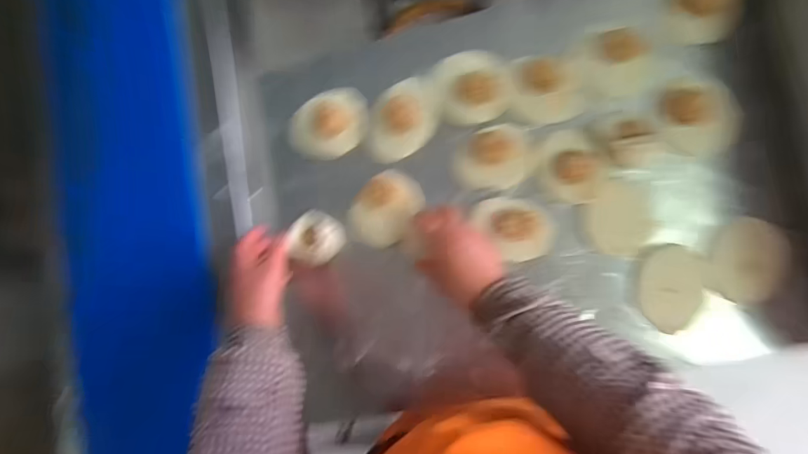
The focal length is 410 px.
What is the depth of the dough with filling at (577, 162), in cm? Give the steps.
Edge pixels: (573, 129), (573, 204)
Real span ≈ 9.0 cm
Span in pixels = 204 - 129 = 75 px
Distance from the camera = focal length · real span / span in pixels = 410 · 9.0 / 75 = 49.2 cm
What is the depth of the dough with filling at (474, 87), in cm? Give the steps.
Edge pixels: (433, 81), (508, 82)
Real span ≈ 9.4 cm
Span in pixels = √((508 - 433)² + (82 - 81)²) = 75 px
Distance from the camera = focal length · real span / span in pixels = 410 · 9.4 / 75 = 51.4 cm
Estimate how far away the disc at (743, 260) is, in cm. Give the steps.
Edge pixels: (746, 216), (746, 305)
Real span ≈ 10.2 cm
Span in pixels = 305 - 216 = 89 px
Distance from the camera = focal length · real span / span in pixels = 410 · 10.2 / 89 = 47.0 cm
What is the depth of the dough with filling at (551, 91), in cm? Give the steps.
Edge pixels: (511, 100), (584, 99)
Real span ≈ 8.9 cm
Span in pixels = √((584 - 511)² + (100 - 99)²) = 73 px
Distance from the camera = focal length · real span / span in pixels = 410 · 8.9 / 73 = 50.0 cm
